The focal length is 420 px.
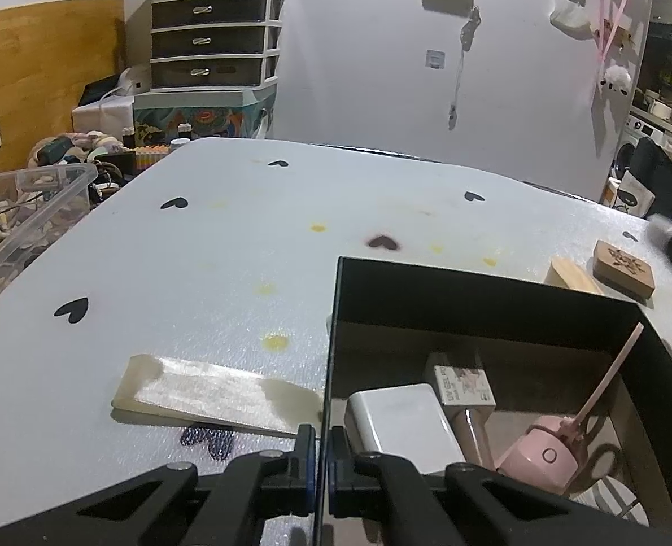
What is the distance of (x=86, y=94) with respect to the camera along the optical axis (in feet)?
3.333

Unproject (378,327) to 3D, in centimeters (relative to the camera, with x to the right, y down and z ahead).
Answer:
(2.4, 3.1, 24.3)

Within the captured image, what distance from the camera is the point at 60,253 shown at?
332 millimetres

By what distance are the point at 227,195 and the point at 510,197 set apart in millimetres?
359

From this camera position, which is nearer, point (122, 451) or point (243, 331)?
point (122, 451)

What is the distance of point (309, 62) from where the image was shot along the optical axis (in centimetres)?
119.0

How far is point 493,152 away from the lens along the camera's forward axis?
1.251 metres

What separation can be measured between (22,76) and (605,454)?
49.95 inches

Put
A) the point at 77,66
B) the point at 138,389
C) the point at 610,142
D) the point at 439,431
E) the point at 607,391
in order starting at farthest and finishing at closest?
the point at 610,142 → the point at 77,66 → the point at 607,391 → the point at 138,389 → the point at 439,431

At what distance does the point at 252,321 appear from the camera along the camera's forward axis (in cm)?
27.6

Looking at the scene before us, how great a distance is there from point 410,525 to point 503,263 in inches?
13.88

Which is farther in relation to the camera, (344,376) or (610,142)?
(610,142)

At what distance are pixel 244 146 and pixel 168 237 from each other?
0.276 metres

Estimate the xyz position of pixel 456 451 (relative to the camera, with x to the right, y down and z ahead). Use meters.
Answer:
(0.055, 0.078, 0.172)

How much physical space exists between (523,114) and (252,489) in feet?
4.486

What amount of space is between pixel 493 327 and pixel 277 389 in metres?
0.131

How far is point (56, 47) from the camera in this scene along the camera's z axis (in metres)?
0.858

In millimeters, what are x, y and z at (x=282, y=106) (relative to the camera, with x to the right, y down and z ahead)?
(-163, -534, 1266)

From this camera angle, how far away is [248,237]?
36.9 cm

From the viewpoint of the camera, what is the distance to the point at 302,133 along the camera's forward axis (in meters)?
1.304

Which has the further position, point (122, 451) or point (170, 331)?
point (170, 331)

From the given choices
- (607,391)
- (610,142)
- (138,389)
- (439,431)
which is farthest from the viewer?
(610,142)

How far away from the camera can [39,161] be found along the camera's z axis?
0.795 meters
